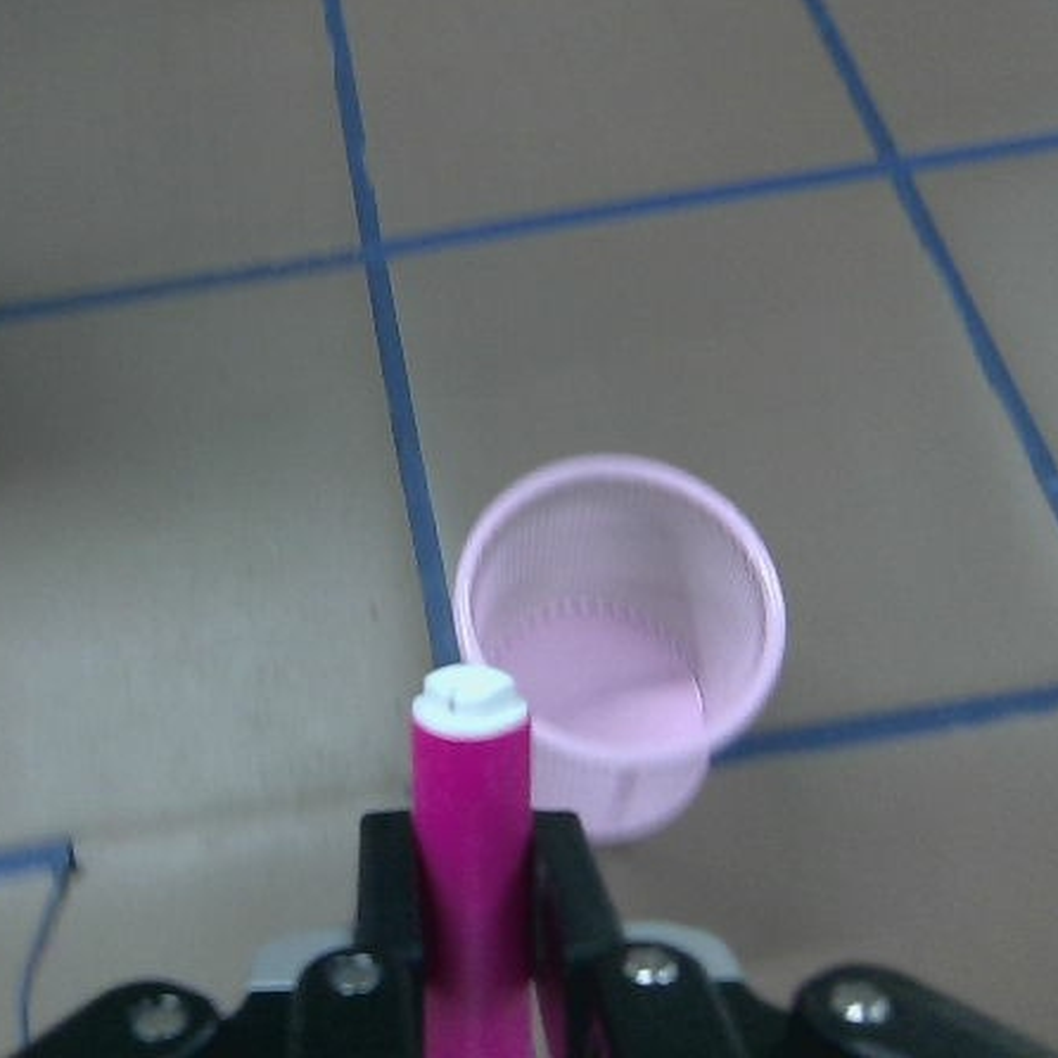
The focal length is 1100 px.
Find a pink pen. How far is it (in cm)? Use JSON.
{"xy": [470, 727], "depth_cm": 14.1}
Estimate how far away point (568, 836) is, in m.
0.149
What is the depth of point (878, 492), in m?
0.452
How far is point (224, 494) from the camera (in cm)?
49.0
